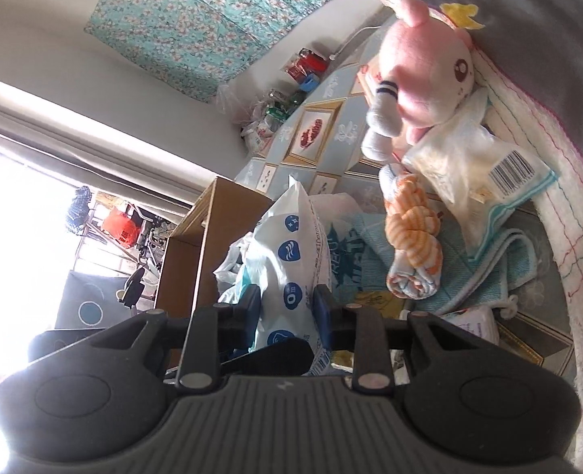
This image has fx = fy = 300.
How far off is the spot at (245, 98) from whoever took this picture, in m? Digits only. 1.910
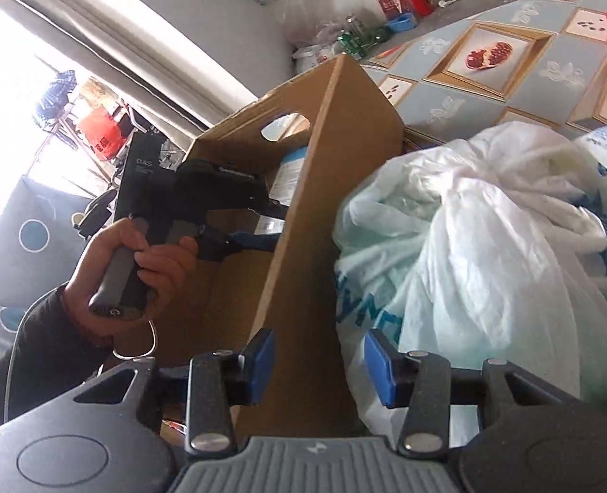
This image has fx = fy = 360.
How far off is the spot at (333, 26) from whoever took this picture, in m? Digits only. 1.584
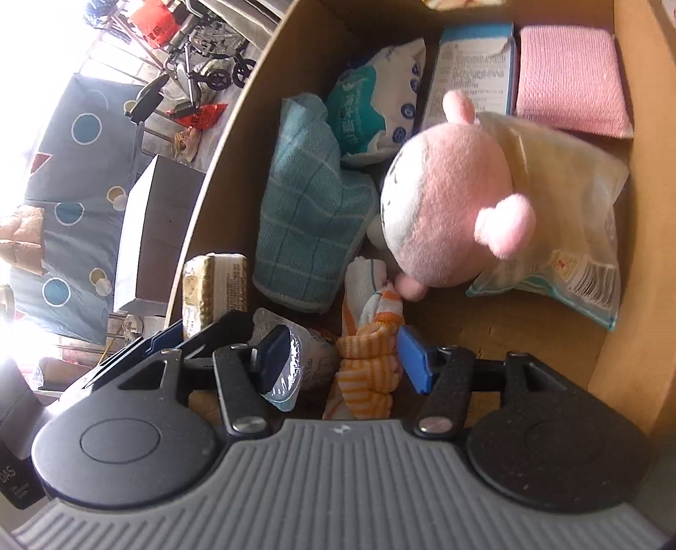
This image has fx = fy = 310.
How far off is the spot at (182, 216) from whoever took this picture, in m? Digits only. 1.102
